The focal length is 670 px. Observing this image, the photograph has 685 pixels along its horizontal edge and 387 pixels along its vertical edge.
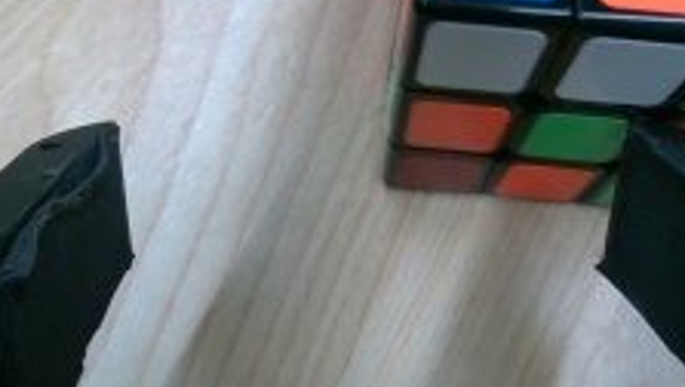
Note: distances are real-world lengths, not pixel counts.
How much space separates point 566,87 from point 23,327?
0.221 ft

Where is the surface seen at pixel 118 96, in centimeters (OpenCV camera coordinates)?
(-4.6, -2.0, 13.3)

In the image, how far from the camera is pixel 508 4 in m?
0.07

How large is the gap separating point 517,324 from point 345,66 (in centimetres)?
6.1

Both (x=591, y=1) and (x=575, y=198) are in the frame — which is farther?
(x=575, y=198)

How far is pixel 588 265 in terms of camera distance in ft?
0.40

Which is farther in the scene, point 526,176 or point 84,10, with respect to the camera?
point 84,10

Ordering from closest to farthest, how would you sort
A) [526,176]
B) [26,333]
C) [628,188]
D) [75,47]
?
[26,333], [628,188], [526,176], [75,47]

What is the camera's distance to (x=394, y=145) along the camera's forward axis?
0.340 feet

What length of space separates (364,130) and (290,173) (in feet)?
0.06

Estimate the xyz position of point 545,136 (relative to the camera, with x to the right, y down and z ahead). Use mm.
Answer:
(29, -8, 96)

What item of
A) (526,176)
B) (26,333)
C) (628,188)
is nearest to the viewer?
(26,333)

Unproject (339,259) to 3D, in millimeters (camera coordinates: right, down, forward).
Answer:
(-1, 12, 122)

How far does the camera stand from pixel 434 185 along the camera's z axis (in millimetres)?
124

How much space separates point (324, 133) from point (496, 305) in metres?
0.05

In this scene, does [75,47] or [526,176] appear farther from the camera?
[75,47]

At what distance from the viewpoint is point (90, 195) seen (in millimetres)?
74

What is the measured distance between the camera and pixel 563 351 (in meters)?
0.12

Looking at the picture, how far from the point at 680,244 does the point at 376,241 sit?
0.06 meters

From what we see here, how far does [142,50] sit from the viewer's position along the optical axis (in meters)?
0.14

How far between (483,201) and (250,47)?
0.06m

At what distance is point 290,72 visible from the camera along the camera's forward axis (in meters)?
0.14

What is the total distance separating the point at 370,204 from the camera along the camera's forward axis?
4.98 inches
